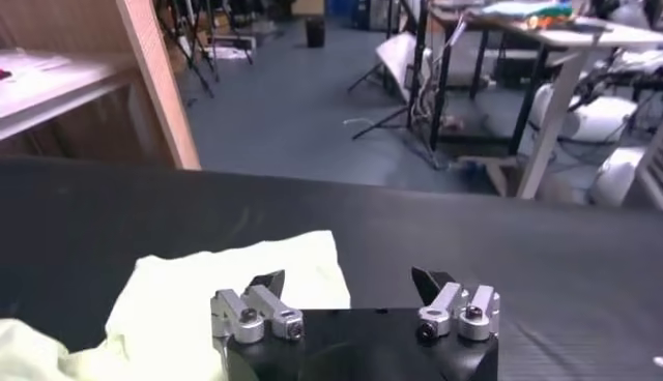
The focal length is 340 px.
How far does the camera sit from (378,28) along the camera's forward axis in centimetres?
562.3

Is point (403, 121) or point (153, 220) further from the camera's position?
point (403, 121)

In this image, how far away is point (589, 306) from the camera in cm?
24.7

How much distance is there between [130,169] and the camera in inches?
16.37

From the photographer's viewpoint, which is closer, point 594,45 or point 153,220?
point 153,220

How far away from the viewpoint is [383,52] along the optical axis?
2.749 meters

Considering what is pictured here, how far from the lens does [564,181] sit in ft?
5.858

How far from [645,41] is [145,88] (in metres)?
1.478

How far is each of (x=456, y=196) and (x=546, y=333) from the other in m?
0.161

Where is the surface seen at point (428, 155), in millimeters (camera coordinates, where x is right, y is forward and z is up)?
(574, 2066, 247)

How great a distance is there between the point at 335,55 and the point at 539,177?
3.389 meters

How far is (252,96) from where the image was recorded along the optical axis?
3.062m

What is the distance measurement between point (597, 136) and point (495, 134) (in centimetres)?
57.1

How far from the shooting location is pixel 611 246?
0.967 feet

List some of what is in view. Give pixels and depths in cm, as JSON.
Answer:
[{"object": "sleeve", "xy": [220, 271], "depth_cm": 27.3}]

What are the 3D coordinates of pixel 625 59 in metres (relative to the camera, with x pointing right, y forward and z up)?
(1.203, 1.394, 0.565)

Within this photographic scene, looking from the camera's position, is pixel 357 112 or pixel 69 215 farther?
pixel 357 112

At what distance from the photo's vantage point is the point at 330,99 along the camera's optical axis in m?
2.949
